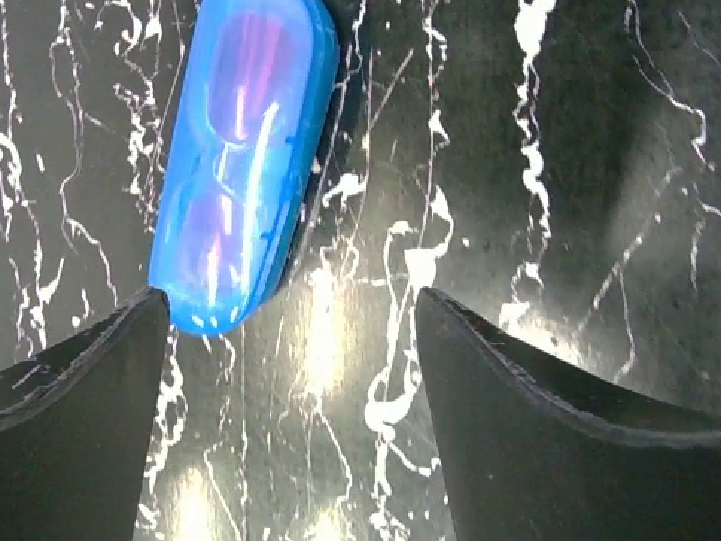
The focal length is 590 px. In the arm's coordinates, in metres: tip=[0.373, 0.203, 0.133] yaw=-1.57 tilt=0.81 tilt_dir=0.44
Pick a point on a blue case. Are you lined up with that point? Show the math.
Blue case: at (262, 60)
Where the gripper would land, going straight down: (406, 234)
Offset right in the image ≈ -0.047 m
Offset up in the image ≈ 0.073 m
Image right, in the arm's axes = (cos(yaw), sin(yaw)) = (cos(-1.57), sin(-1.57)) = (0.001, -1.000)
Image up, in the arm's axes = (-sin(yaw), cos(yaw)) = (1.000, 0.001)
Move = offset right × image right + offset up × image up = -0.047 × (0.001, -1.000) + 0.073 × (1.000, 0.001) = (0.073, 0.047) m
Target = tip + move = (0.373, 0.203) + (0.073, 0.047) = (0.446, 0.250) m
Length of the move = √(0.073² + 0.047²) = 0.087 m
Lined up (within 0.02 m)? 0.087 ≥ 0.02, so no
